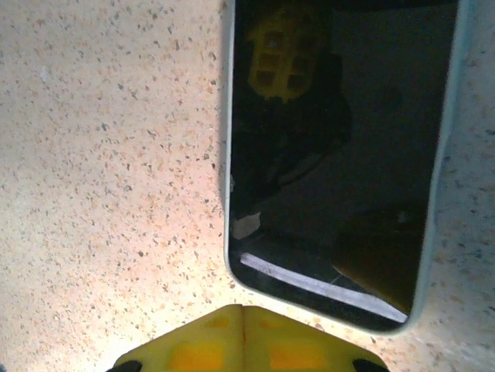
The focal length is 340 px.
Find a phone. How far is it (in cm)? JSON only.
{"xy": [345, 70], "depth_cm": 10.7}
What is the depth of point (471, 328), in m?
0.102
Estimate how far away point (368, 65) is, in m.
0.103
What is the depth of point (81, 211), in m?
0.218
